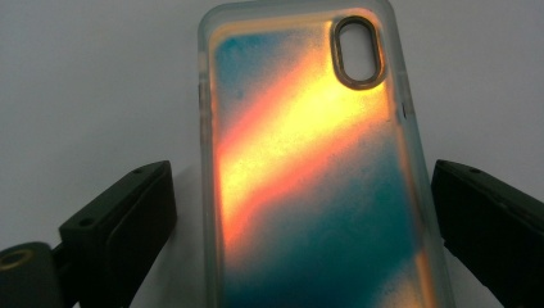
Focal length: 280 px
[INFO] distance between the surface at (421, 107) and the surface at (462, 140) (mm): 20
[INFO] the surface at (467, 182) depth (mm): 73
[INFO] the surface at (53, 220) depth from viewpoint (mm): 104
